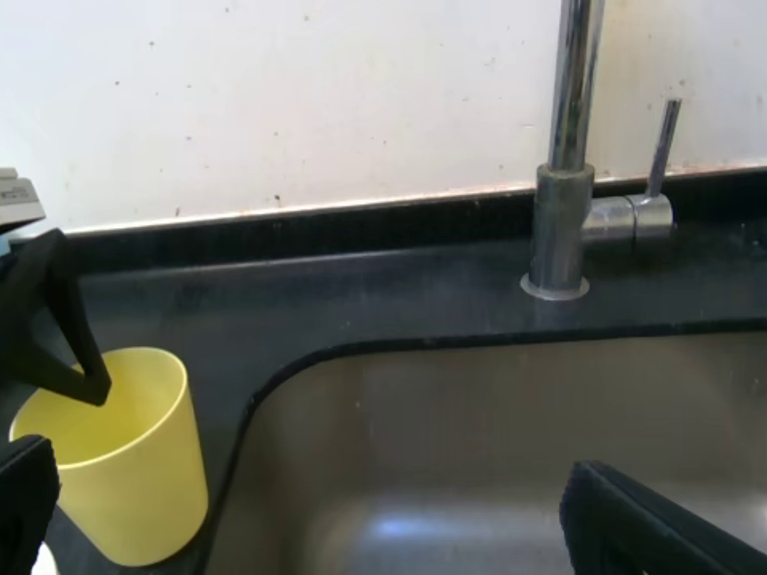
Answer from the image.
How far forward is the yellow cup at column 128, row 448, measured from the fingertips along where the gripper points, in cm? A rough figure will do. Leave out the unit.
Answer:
8
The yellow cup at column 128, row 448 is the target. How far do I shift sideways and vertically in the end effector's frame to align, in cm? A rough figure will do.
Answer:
left: 7; down: 8
